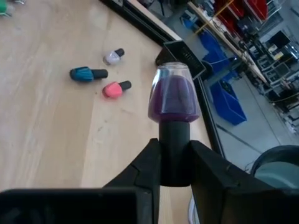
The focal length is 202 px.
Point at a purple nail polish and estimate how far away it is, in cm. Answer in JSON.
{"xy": [172, 100], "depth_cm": 9.9}
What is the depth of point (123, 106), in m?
0.337
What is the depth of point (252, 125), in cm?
381.0
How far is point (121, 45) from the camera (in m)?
0.443
